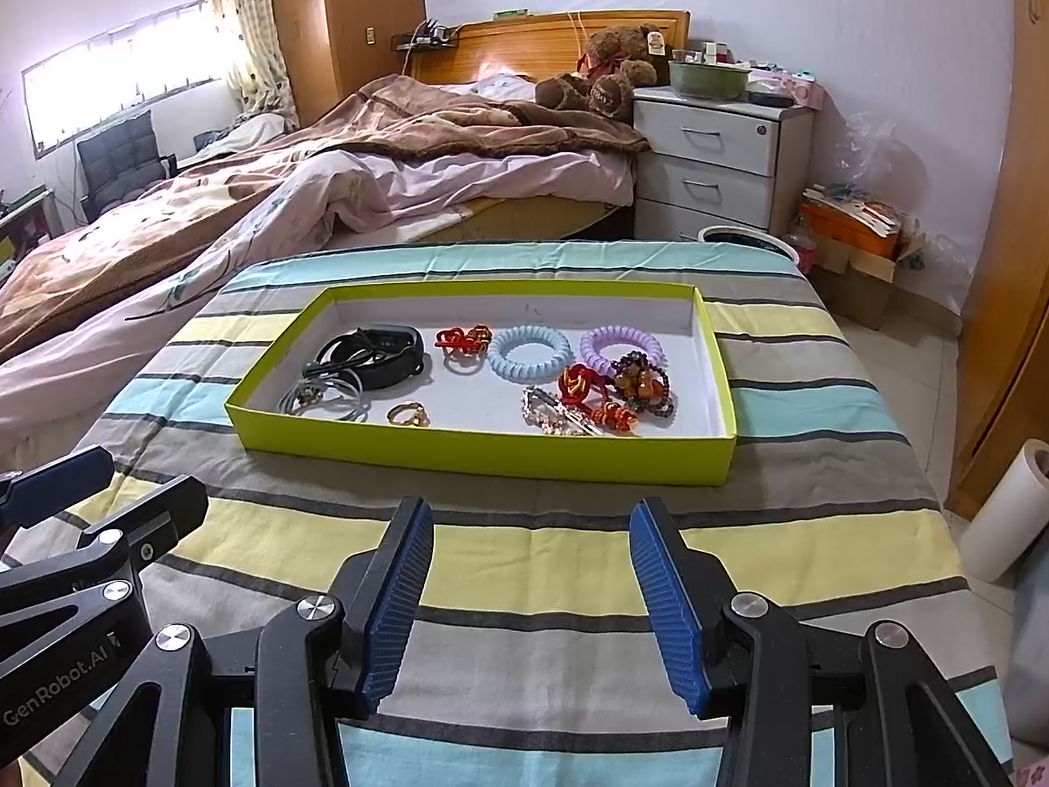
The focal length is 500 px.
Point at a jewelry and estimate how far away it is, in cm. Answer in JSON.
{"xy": [520, 336], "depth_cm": 33.9}
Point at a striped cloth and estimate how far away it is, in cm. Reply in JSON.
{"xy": [533, 755], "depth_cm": 14.1}
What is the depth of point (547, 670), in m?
0.170
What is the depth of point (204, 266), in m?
0.620
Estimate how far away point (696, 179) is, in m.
1.149
